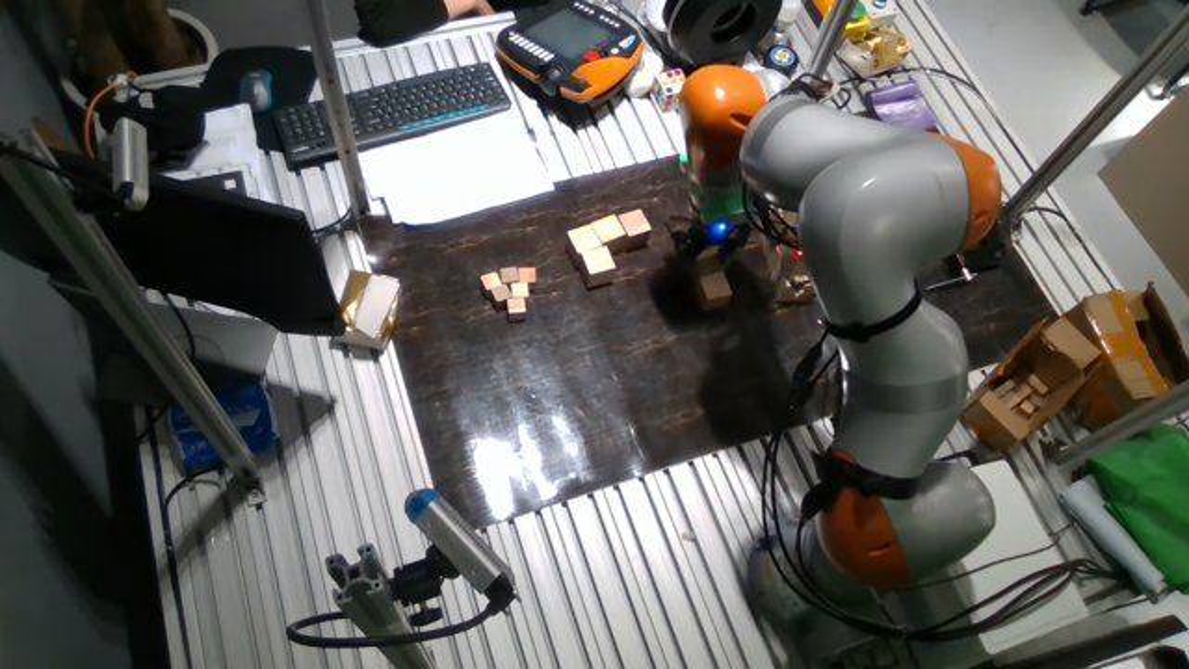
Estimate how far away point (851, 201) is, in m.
0.83
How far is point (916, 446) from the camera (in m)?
0.92
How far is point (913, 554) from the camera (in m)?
0.95
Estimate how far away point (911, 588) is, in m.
0.97
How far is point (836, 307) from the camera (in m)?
0.90
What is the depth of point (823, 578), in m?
1.00
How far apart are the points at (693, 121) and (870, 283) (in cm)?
43.9
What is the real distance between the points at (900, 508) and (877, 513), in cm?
2.5
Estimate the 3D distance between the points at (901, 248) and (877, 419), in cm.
20.0
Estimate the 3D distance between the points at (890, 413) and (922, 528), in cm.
14.2
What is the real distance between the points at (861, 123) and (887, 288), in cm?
22.9
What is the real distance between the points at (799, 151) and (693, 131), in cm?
24.8
